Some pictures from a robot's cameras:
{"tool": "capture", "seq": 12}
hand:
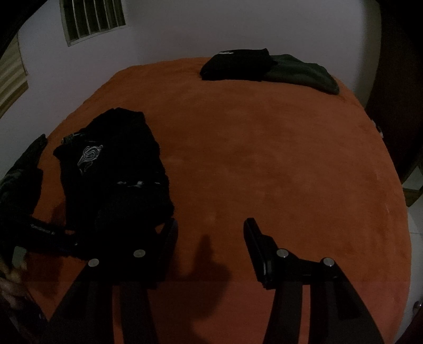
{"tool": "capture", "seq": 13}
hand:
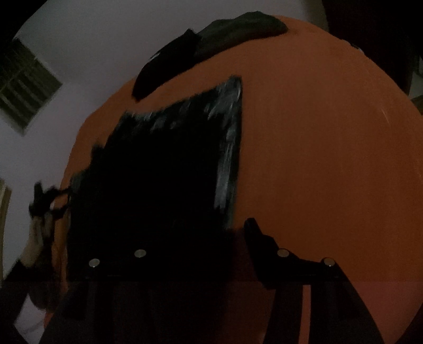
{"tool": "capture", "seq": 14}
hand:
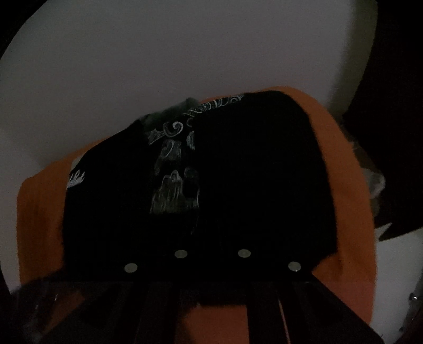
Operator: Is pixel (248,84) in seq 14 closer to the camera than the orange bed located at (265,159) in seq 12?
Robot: no
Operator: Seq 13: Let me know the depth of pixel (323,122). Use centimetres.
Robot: 12.2 centimeters
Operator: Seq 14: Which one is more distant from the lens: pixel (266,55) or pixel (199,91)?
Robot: pixel (199,91)
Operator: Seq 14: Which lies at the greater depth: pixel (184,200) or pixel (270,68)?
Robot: pixel (270,68)
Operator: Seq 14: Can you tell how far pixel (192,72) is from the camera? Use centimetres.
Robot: 37.5 centimeters
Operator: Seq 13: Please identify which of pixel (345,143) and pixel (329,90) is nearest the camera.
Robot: pixel (345,143)
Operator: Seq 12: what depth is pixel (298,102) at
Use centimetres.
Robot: 34.2 centimeters
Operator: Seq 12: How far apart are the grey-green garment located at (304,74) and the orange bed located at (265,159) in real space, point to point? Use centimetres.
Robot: 44.2 centimeters
